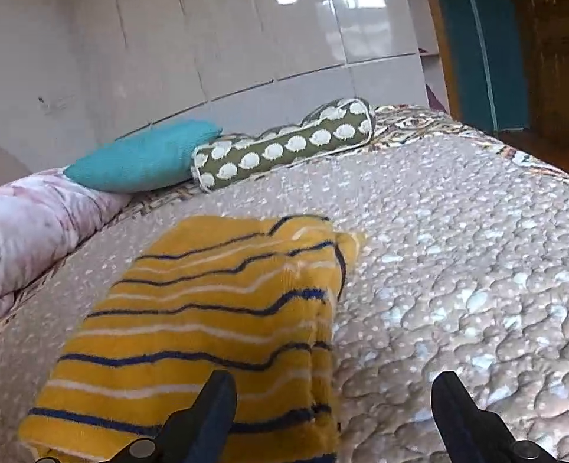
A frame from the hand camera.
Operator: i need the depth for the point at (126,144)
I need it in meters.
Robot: Roughly 0.843 meters.
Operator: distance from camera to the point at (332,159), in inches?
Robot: Roughly 29.6 inches.
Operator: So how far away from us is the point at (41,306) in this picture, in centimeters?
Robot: Roughly 50.2 centimeters.
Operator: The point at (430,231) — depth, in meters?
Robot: Roughly 0.332 meters.
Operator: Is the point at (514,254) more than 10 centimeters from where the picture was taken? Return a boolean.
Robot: True
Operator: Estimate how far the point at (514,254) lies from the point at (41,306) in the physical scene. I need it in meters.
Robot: Roughly 0.653 meters.
